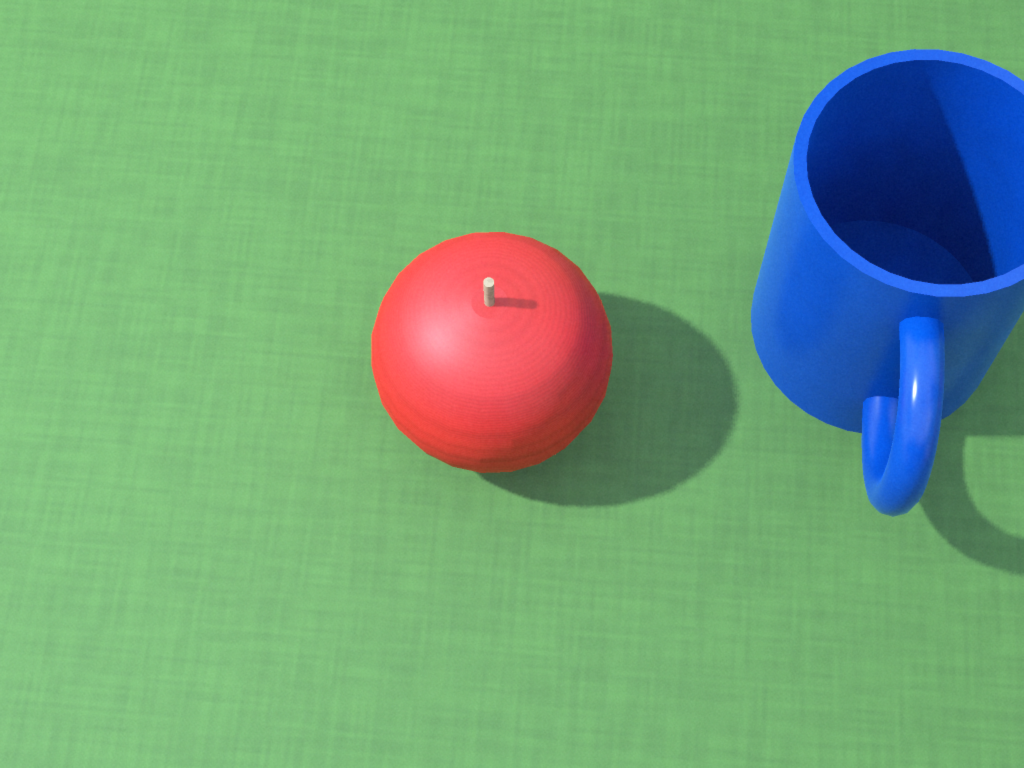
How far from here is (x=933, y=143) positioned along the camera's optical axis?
16.80 inches

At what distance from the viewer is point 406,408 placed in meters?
0.407

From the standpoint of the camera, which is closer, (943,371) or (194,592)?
(943,371)

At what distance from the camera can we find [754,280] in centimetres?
46.3

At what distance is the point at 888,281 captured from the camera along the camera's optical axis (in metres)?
0.373

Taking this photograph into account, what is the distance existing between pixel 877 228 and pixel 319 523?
17.2 centimetres

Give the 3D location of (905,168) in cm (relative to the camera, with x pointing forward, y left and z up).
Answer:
(44.0, -10.2, 5.6)

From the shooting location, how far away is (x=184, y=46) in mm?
496

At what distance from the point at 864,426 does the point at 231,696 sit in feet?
0.562

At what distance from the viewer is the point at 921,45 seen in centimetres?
49.4

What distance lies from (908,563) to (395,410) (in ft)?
0.448

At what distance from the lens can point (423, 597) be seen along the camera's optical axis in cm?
42.8

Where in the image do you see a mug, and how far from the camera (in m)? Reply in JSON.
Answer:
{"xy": [913, 214], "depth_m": 0.458}

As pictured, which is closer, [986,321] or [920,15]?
[986,321]

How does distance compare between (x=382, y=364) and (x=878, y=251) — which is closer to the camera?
(x=382, y=364)

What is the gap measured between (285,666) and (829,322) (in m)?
0.158

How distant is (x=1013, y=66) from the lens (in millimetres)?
491

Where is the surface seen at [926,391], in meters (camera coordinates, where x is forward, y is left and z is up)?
(0.373, -0.091, -0.002)
